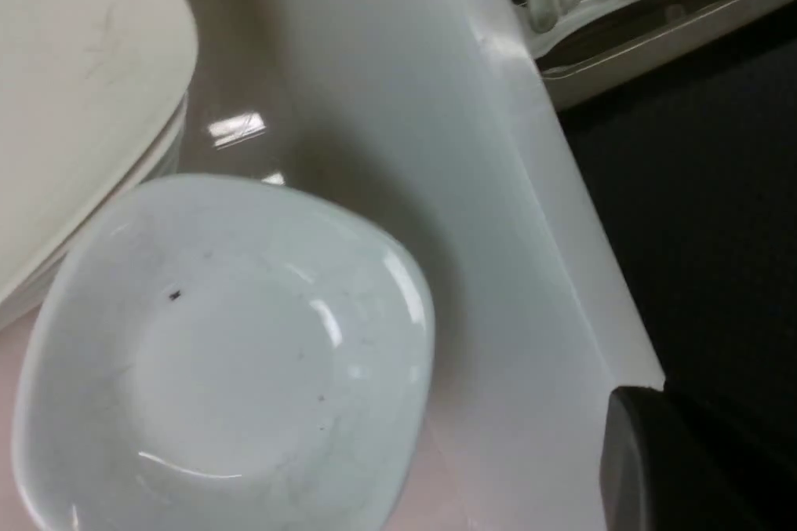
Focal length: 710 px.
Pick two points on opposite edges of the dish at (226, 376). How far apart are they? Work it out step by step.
Actual size ≈ 12.7 cm
Edge pixels: (28, 350), (431, 357)
Size in the image = sqrt((431 - 28)^2 + (357 - 350)^2) = 403 px
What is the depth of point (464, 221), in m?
0.247
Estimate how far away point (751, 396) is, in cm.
40.2
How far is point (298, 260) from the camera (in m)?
0.249
